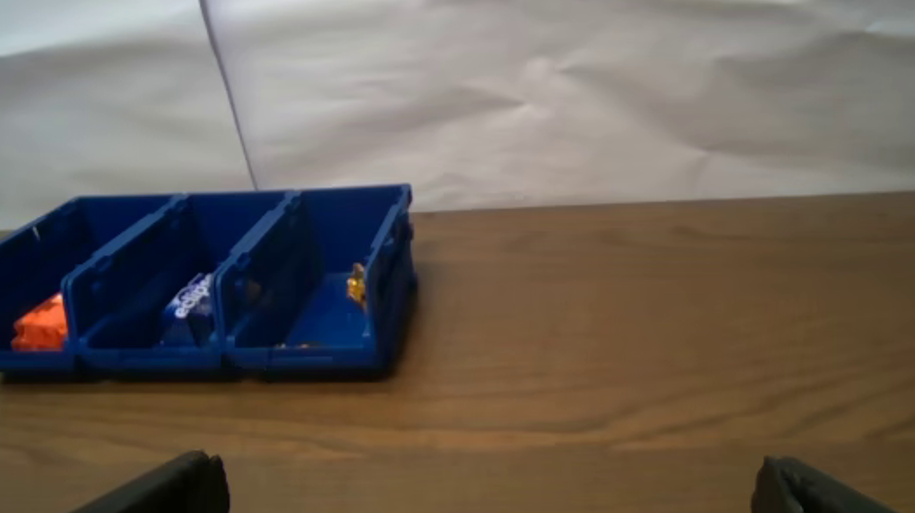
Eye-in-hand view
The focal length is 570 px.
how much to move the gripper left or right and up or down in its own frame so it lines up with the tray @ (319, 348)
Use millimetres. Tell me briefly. Move the gripper 115 mm left and 130 mm down.
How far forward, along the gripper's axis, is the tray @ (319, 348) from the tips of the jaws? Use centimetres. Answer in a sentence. Depth-wise, along the approach, the tray @ (319, 348) lies in front of the fingers by 21.9 cm.
